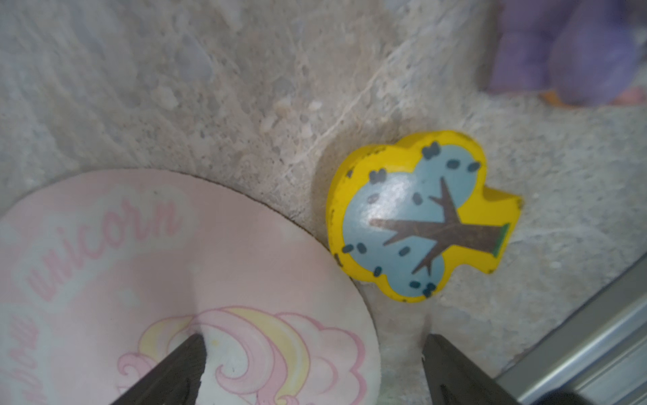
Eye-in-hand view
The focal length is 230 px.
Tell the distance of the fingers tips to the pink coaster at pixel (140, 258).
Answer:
approx. 7.5 centimetres
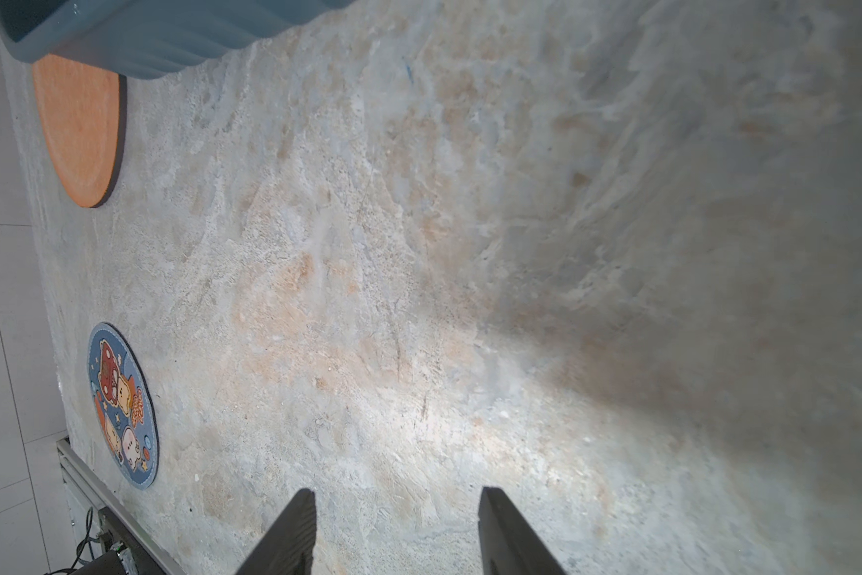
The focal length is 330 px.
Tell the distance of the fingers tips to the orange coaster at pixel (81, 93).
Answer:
approx. 42.5 centimetres
